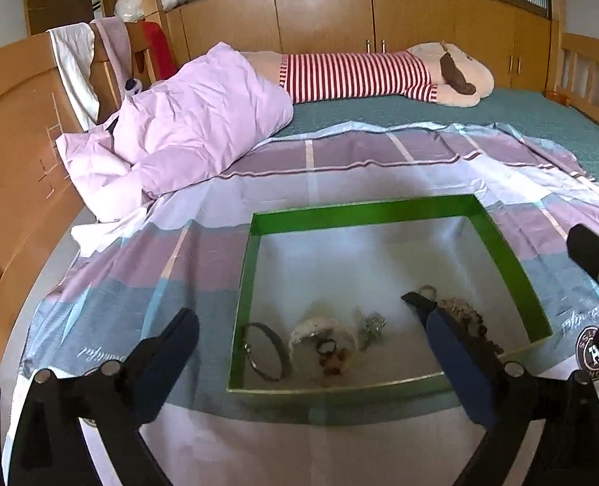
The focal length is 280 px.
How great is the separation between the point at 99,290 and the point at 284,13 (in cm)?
111.7

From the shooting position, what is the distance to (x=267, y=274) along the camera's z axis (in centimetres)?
35.5

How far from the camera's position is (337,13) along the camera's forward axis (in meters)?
0.836

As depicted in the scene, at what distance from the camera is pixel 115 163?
45.9 centimetres

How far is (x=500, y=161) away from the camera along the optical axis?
0.480 meters

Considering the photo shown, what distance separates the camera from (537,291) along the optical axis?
264 mm

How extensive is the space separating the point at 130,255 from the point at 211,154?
0.266 metres

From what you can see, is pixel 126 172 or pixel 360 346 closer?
pixel 360 346

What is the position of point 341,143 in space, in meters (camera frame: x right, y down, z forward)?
(0.093, -0.221, 0.594)

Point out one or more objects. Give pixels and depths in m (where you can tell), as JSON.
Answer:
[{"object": "dark beaded chain", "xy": [466, 314]}, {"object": "shallow green box", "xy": [358, 209], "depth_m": 0.322}, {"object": "long plush toy", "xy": [358, 72], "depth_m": 0.812}, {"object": "crumpled pink quilt", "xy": [202, 123], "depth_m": 0.527}, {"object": "white bead bracelet", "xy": [312, 333]}, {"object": "black bangle", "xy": [266, 354]}]

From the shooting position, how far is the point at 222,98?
0.562 m

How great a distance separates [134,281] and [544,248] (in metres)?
0.620

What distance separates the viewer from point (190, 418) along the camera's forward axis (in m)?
0.228

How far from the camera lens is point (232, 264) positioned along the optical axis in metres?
0.379

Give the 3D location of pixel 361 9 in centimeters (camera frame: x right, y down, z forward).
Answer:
(23.8, -93.6, 82.1)

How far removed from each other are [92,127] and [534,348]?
35.12 inches

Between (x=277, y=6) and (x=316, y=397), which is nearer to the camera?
(x=316, y=397)
